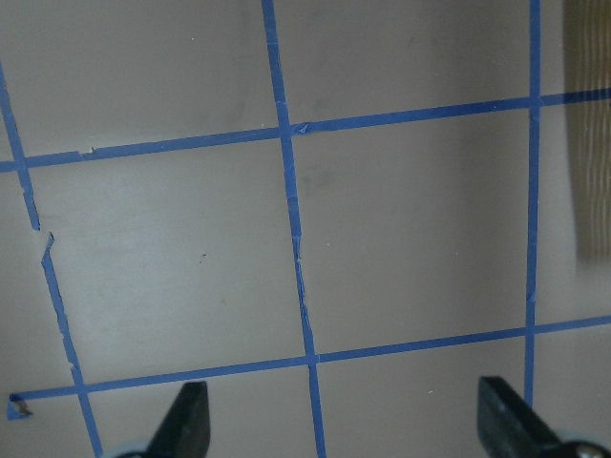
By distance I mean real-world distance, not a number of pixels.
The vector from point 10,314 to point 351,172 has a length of 36.8 centimeters.
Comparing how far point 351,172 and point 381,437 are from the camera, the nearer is point 351,172.
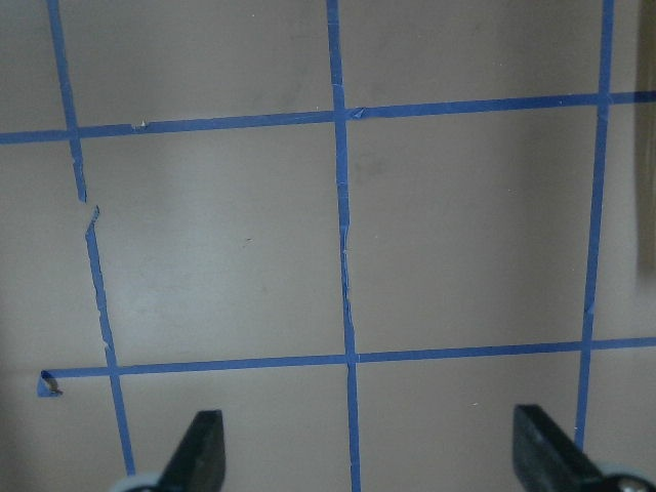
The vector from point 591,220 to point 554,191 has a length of 4.9 centimeters.
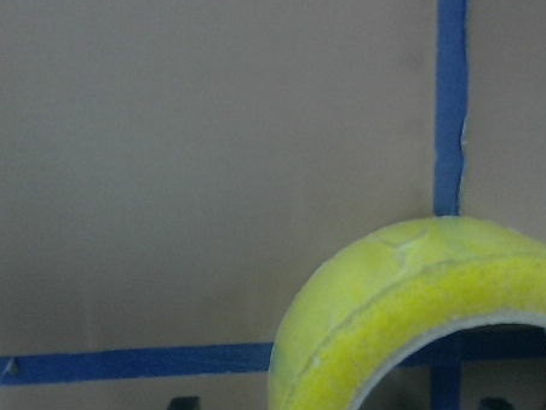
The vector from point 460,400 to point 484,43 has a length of 12.3 centimeters.
